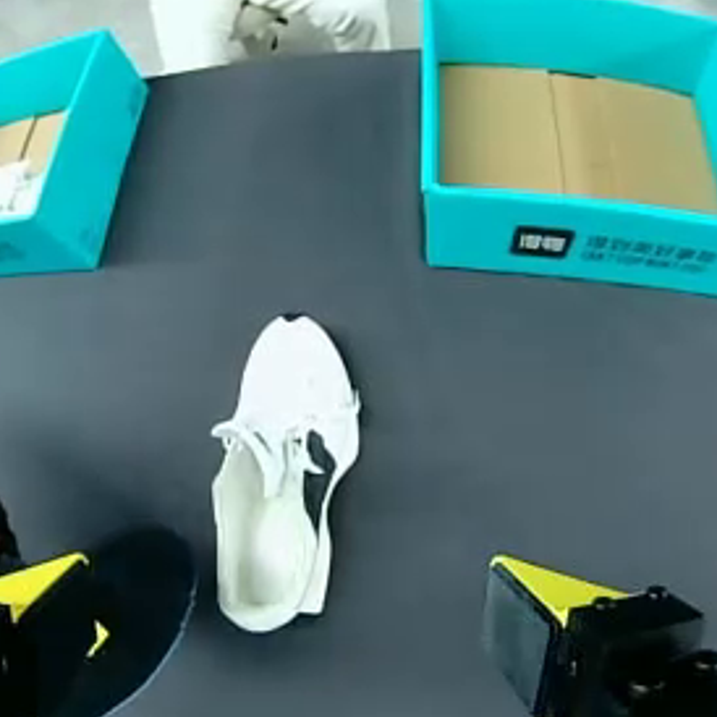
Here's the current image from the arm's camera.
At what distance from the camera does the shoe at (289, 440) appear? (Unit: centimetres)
Approx. 45.1 centimetres
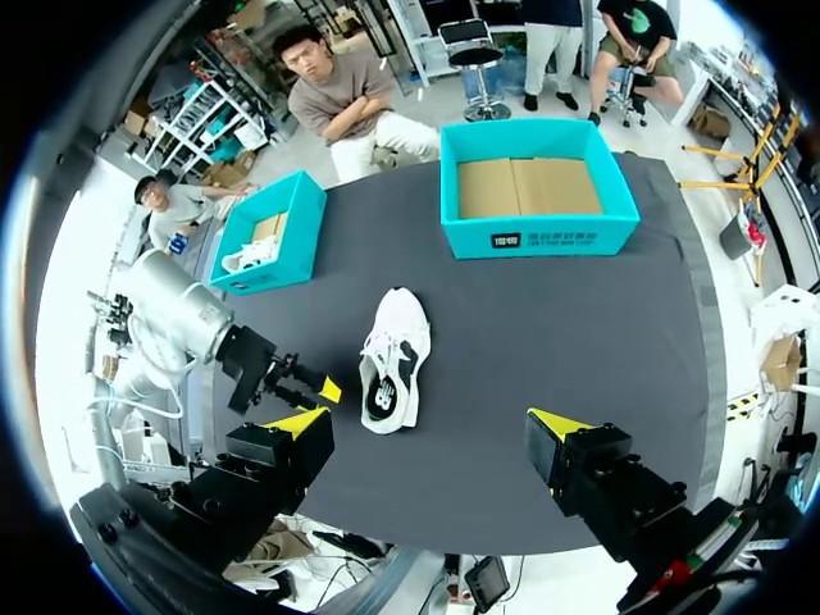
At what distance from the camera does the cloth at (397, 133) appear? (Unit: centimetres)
Approx. 113.7 centimetres
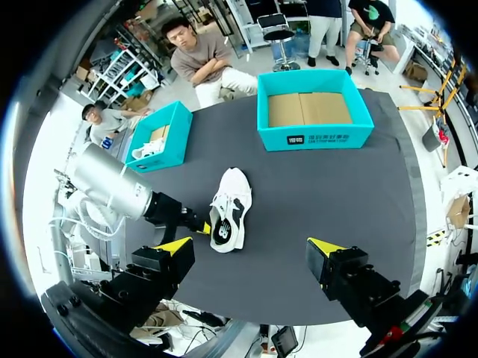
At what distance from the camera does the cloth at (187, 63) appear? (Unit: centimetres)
Approx. 90.6 centimetres
